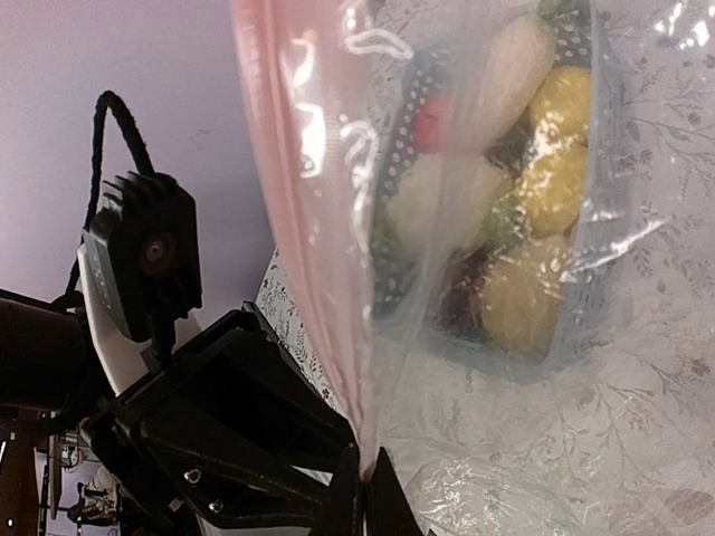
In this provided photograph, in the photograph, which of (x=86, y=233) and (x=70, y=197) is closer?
(x=86, y=233)

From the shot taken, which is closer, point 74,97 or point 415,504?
point 415,504

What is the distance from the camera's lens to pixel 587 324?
243mm

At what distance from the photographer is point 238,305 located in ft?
2.52

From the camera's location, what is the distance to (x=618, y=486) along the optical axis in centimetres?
18.7

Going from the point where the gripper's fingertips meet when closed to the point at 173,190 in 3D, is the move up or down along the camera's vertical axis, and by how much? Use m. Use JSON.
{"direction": "up", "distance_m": 0.076}

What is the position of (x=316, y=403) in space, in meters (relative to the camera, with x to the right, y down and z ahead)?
(-0.016, 0.051, 0.136)

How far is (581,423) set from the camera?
22.5 centimetres

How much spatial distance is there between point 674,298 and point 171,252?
28.6 centimetres

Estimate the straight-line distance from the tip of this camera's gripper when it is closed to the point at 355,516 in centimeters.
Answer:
3.0

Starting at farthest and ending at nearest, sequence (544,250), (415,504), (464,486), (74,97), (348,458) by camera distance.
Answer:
(74,97)
(415,504)
(464,486)
(544,250)
(348,458)

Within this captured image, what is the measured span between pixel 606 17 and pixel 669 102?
0.13m

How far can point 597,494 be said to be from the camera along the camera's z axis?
7.76 inches

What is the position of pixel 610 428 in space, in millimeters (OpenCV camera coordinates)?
(174, 112, 208)

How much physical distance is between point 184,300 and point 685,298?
11.27 inches

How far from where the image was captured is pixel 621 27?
0.25m

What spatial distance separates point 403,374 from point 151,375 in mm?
277

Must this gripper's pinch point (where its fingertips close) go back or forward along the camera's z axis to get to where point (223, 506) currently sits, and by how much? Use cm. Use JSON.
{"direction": "forward", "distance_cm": 3.4}

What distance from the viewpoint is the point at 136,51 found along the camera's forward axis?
1.676 feet

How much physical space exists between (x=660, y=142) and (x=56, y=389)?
421 millimetres

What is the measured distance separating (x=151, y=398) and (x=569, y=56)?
336mm

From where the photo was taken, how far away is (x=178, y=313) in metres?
0.13

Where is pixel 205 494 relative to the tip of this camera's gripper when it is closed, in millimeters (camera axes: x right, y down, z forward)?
(-63, 38, 31)

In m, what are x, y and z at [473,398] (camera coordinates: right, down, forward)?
(0.098, 0.114, 0.307)

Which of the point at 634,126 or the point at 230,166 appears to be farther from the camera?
the point at 230,166

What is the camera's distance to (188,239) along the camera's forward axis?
11.9 centimetres

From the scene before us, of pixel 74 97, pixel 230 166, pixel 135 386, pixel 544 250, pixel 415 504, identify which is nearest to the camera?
pixel 135 386
